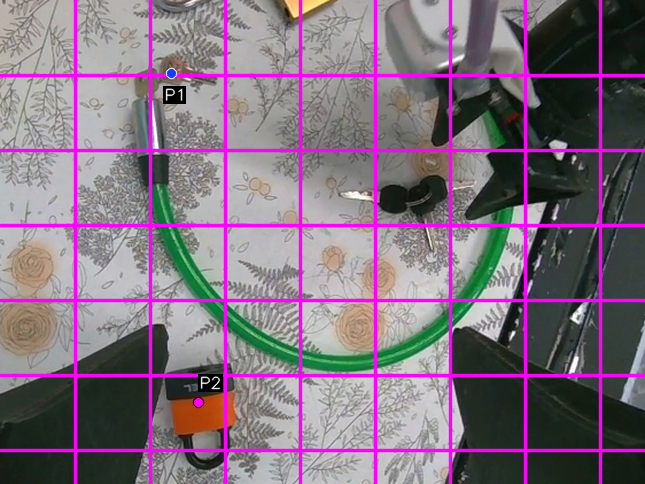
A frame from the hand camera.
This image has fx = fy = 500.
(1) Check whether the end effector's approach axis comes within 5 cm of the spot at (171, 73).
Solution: No.
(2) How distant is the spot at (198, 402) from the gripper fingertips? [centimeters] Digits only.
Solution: 21.3
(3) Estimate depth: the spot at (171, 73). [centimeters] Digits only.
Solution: 35.7
